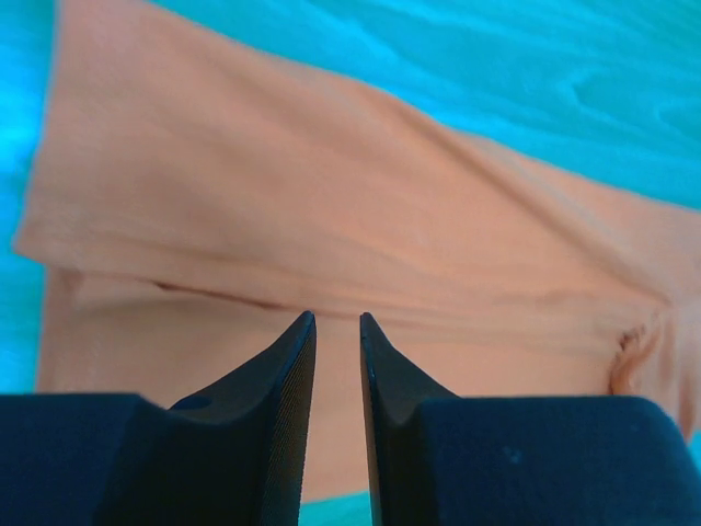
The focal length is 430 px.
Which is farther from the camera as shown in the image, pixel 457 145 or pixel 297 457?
pixel 457 145

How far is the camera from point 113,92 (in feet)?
0.511

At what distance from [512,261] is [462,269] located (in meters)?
0.043

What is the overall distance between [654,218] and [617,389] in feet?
0.478

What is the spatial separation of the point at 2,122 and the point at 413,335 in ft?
0.664

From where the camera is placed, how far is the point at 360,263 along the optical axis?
0.715ft

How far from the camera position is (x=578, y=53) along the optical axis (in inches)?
10.80

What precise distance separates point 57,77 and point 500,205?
0.226 meters

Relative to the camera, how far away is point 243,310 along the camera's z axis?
19.3cm

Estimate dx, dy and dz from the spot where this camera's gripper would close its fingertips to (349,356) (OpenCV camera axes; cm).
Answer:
(0.5, 2.8, 7.8)

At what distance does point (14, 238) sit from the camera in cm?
14.9

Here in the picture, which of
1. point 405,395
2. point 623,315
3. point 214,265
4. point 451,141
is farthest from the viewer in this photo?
point 623,315

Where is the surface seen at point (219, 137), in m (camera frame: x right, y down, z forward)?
(-0.055, -0.054, 0.176)

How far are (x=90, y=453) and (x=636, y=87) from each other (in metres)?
0.390

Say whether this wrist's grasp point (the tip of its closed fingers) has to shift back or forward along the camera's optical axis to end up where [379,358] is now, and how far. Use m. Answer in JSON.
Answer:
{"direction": "back", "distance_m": 0.048}

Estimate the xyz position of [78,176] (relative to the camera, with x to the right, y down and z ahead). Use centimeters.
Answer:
(-10.0, -3.3, 15.5)

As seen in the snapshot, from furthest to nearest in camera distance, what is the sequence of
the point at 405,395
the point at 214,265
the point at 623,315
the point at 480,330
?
the point at 623,315 → the point at 480,330 → the point at 214,265 → the point at 405,395

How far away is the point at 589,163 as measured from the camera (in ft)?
0.982

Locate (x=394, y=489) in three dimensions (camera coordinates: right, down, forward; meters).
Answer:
(0.005, 0.028, 0.054)

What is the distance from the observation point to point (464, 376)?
0.890 feet

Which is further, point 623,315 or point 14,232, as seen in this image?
point 623,315

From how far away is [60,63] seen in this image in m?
0.147

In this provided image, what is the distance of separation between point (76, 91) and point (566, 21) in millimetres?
274

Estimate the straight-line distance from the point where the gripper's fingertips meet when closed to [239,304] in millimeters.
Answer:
61

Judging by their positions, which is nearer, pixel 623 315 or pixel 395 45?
pixel 395 45

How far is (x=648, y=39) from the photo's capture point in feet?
1.012

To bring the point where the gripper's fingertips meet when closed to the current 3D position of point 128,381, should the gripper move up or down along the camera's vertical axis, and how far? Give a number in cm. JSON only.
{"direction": "down", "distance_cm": 2.8}
